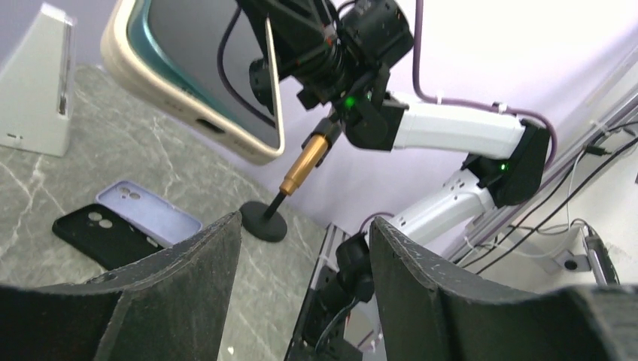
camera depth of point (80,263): 15.3 inches.
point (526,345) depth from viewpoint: 1.7 inches.
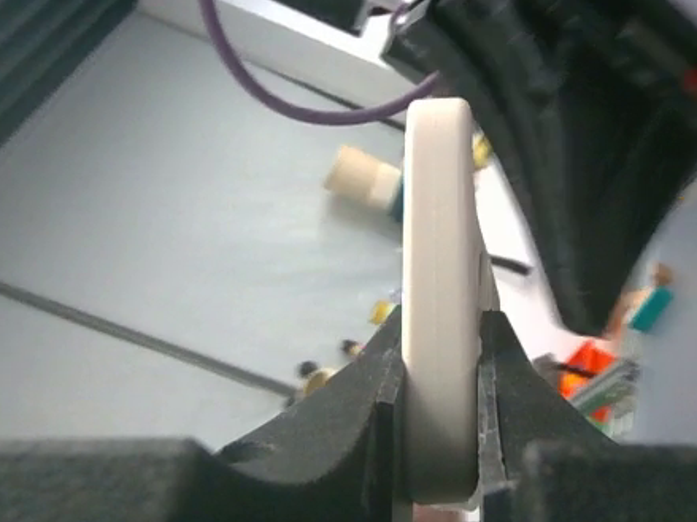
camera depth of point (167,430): 109.4 inches.
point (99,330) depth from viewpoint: 115.6 inches.
